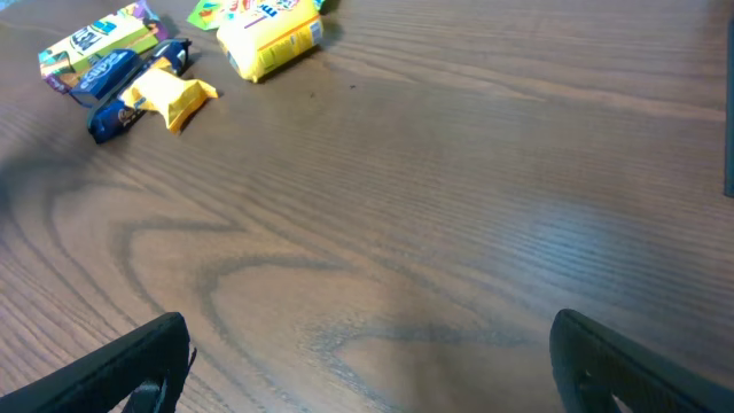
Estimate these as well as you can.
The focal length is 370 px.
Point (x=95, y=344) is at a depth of 9 inches.
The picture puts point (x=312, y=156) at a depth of 12 inches.
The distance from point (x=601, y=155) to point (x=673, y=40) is 5 inches.
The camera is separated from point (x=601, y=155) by 10 inches.
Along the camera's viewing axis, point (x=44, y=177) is 14 inches out.
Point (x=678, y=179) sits 9 inches from the camera.
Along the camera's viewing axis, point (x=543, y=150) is 10 inches out.
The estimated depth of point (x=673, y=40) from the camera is 11 inches.
